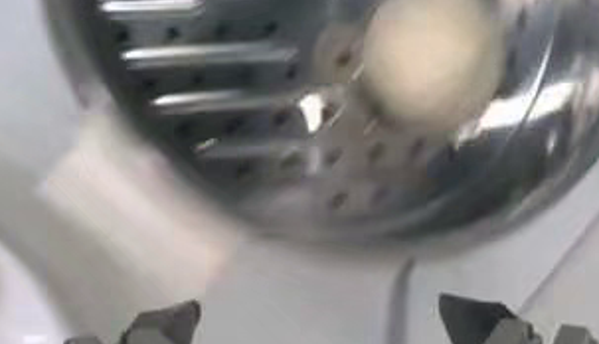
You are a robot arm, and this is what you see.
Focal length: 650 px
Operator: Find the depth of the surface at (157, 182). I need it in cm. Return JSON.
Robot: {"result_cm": 26.8}
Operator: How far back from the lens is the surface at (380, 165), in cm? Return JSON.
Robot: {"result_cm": 34.4}
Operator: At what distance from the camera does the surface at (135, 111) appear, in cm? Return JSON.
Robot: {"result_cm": 27.4}
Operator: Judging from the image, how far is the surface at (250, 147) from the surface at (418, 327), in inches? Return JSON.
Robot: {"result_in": 10.4}
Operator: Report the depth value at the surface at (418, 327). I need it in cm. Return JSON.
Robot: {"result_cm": 52.1}
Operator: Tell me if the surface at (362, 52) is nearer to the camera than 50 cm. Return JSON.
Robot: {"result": true}
